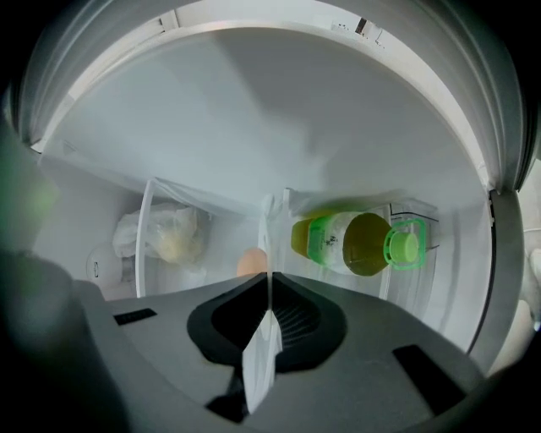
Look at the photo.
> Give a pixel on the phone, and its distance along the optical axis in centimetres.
I can't see the phone here.
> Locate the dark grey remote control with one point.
There isn't a dark grey remote control in this view.
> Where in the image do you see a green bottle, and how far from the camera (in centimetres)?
<355, 242>, 13.4 cm
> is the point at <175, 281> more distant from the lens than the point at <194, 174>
yes
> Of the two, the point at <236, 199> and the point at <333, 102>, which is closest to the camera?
That would be the point at <333, 102>.
